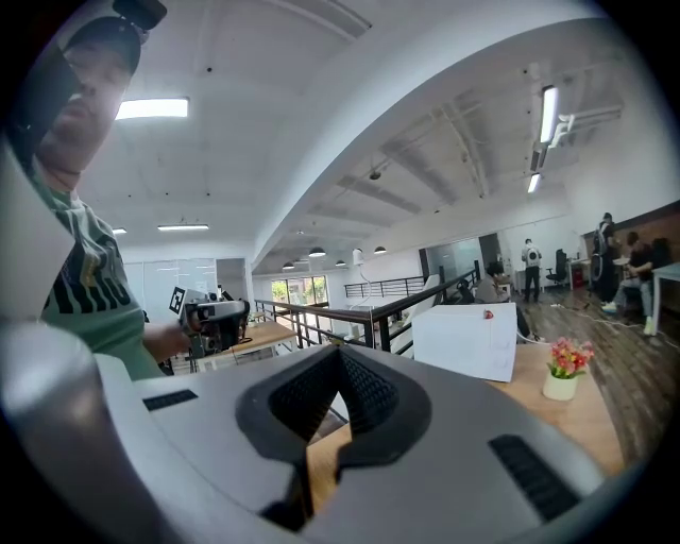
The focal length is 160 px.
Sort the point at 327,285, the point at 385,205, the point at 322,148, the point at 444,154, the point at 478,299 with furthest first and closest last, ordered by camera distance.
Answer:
the point at 327,285
the point at 385,205
the point at 444,154
the point at 478,299
the point at 322,148

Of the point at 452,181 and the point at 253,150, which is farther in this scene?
the point at 452,181

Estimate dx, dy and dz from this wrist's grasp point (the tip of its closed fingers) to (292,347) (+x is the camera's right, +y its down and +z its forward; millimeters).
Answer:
(-498, 783, 1415)

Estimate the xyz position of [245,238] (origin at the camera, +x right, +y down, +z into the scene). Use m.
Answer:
(-2.964, -0.899, 4.511)

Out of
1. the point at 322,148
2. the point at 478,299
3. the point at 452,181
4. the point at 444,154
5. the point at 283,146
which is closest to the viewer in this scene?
the point at 322,148

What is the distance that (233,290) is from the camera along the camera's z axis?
5846mm

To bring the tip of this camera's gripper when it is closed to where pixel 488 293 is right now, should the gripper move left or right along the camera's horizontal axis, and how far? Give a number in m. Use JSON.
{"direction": "right", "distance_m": 1.918}

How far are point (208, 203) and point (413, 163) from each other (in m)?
5.273

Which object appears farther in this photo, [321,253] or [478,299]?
[321,253]

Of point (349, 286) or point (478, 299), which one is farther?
point (349, 286)

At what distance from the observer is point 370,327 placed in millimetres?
975

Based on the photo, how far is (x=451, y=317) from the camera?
594mm

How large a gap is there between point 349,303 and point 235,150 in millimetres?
7529

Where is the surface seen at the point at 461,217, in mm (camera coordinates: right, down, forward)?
(4451, -1859, 4976)

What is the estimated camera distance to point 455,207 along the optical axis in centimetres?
508.0

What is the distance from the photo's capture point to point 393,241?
7025mm

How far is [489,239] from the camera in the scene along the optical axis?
5.027 m

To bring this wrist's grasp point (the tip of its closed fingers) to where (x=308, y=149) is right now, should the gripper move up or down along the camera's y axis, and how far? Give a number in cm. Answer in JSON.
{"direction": "up", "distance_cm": 132.8}

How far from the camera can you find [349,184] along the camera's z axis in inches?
151.09

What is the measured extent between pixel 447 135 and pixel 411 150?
2.498 feet

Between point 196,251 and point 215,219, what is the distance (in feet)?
3.609

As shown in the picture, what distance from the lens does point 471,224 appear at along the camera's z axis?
187.88 inches

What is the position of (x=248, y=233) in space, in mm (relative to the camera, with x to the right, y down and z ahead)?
(-2925, -1074, 4557)

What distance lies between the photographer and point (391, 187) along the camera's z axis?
4.216 metres

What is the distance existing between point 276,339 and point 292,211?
1443 mm

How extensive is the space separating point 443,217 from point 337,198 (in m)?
4.239

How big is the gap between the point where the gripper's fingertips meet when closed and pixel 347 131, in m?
1.336
